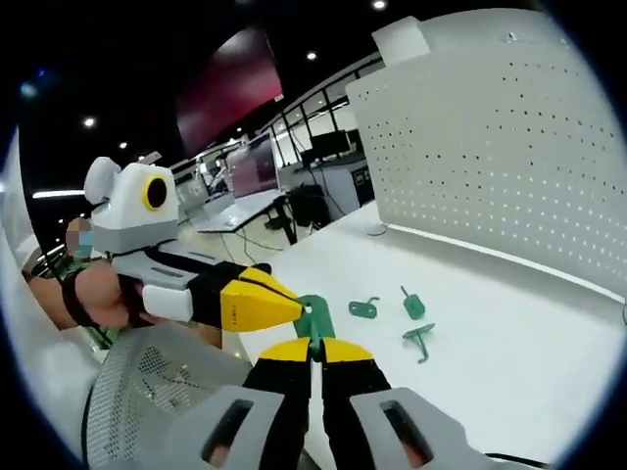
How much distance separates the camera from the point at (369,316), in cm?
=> Approximately 28.0 centimetres.
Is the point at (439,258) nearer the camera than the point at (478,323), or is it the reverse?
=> The point at (478,323) is the nearer one.
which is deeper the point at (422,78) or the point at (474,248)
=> I think the point at (474,248).
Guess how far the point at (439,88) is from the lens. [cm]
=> Close to 22.8 centimetres.
